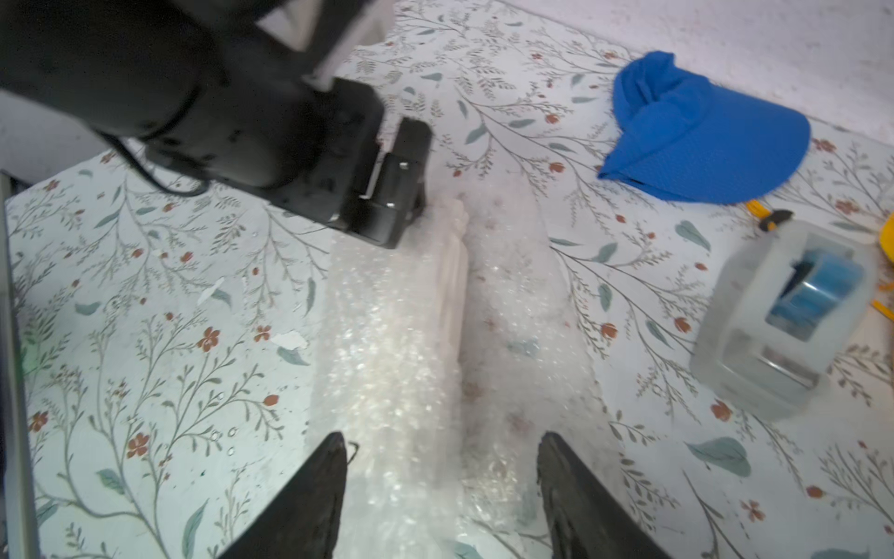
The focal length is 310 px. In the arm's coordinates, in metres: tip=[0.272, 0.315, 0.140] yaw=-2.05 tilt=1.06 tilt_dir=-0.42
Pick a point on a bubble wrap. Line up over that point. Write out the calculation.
Bubble wrap: pixel (387, 349)
Where the gripper would land: (464, 477)
Gap right in the image ≈ -0.038 m
Gap up in the image ≈ 0.054 m
Image right, in the arm's axes = (cos(yaw), sin(yaw)) = (cos(-2.05), sin(-2.05)) = (-0.461, -0.887)
Image up, in the arm's axes = (-sin(yaw), cos(yaw)) = (0.887, -0.461)
Move = gap right × image right + gap up × image up = -0.038 × (-0.461, -0.887) + 0.054 × (0.887, -0.461) = (0.065, 0.009) m
Goal = tip + move = (0.272, 0.315) + (0.065, 0.009) = (0.337, 0.324) m
Distance to move = √(0.065² + 0.009²) = 0.066 m
Already lined up (within 0.02 m)? 0.066 ≥ 0.02, so no
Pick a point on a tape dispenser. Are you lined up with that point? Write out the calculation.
Tape dispenser: pixel (782, 320)
Where the gripper would land: (464, 477)
Gap right in the image ≈ 0.201 m
Gap up in the image ≈ 0.077 m
Image right, in the arm's axes = (cos(yaw), sin(yaw)) = (cos(-2.05), sin(-2.05)) = (-0.461, -0.887)
Image up, in the arm's axes = (-sin(yaw), cos(yaw)) = (0.887, -0.461)
Move = gap right × image right + gap up × image up = 0.201 × (-0.461, -0.887) + 0.077 × (0.887, -0.461) = (-0.024, -0.214) m
Goal = tip + move = (0.272, 0.315) + (-0.024, -0.214) = (0.248, 0.101) m
Distance to move = √((-0.024)² + (-0.214)²) = 0.215 m
Lined up (within 0.02 m)? 0.215 ≥ 0.02, so no
